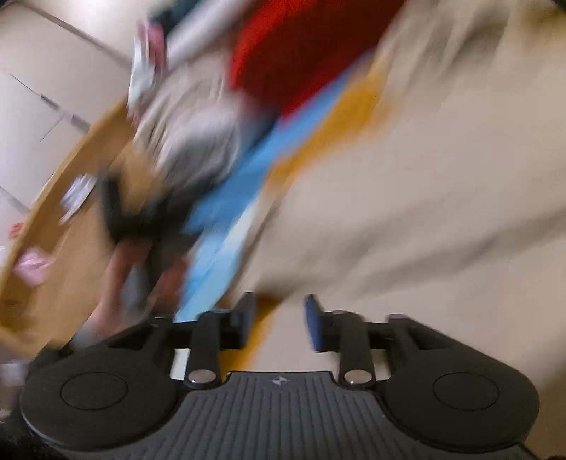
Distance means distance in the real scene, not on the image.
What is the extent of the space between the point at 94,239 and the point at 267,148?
82.7cm

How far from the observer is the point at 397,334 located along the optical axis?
76 mm

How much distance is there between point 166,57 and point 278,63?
0.493 metres

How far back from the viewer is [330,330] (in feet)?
0.281

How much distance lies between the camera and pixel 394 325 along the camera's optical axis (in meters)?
0.083

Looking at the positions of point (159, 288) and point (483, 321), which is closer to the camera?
point (483, 321)

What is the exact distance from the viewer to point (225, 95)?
0.682 metres

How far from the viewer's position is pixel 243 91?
609 mm

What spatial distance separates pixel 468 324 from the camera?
0.351 feet

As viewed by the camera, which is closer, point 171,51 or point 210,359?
point 210,359

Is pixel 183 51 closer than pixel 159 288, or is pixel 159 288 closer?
pixel 159 288

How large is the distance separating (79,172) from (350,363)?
1.244 m

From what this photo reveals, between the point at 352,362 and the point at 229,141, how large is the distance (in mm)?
777

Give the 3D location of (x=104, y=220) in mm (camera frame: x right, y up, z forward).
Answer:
(-207, 23, 256)

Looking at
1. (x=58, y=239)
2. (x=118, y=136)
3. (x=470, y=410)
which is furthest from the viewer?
(x=118, y=136)

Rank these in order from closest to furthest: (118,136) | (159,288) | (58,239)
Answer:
(159,288) < (58,239) < (118,136)

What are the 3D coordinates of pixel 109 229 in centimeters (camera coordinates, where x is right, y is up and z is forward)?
(-19.6, 1.3, 25.2)

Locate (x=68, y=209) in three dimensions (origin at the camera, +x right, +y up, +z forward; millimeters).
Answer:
(-888, 128, 823)

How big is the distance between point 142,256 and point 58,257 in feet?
3.059

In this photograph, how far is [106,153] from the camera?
95.4 centimetres

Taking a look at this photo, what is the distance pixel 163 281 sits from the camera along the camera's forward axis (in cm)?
27.6

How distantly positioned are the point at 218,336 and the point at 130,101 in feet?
3.544

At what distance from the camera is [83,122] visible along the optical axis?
94.8 cm
